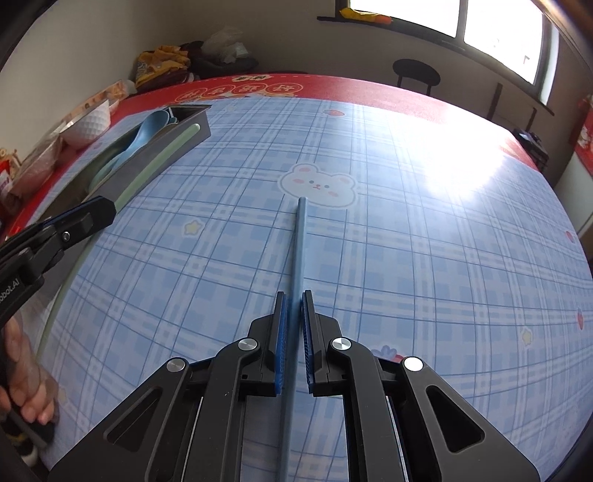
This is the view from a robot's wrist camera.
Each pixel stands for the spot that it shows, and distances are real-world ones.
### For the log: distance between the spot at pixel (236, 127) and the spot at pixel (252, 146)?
distance from the spot at pixel (236, 127) to the spot at pixel (252, 146) is roughly 2.5 in

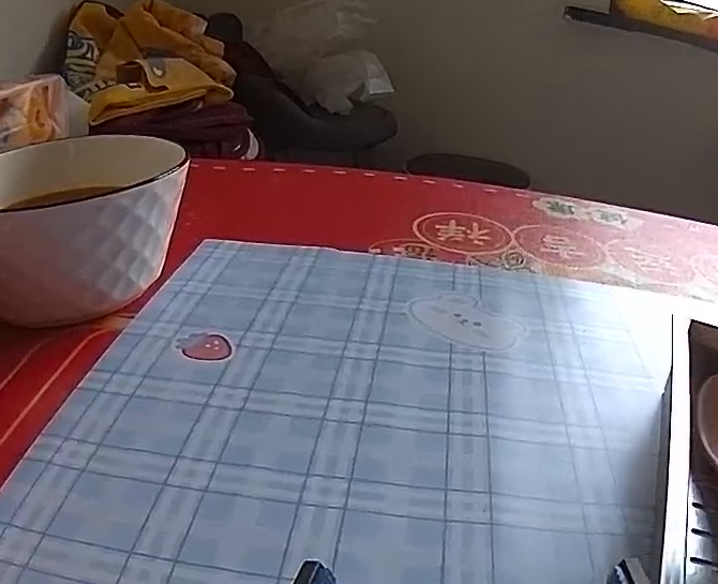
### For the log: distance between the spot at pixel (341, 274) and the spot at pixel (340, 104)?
distance from the spot at pixel (341, 274) to the spot at pixel (340, 104) is roughly 28.4 in

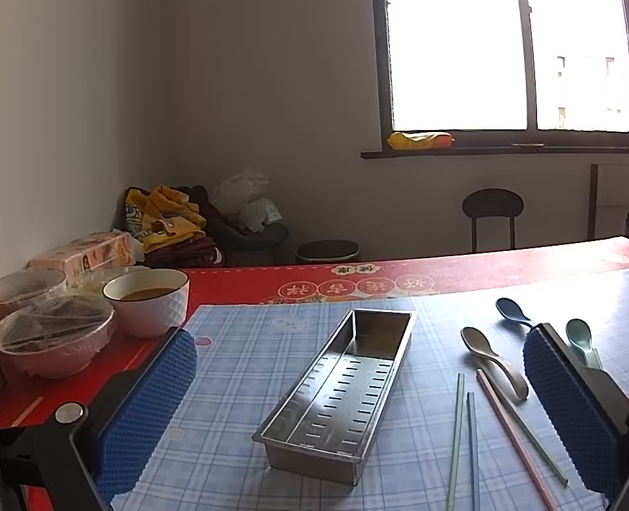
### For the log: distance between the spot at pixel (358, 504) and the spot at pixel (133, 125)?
distance from the spot at pixel (358, 504) to the spot at pixel (133, 125) is roughly 51.0 in

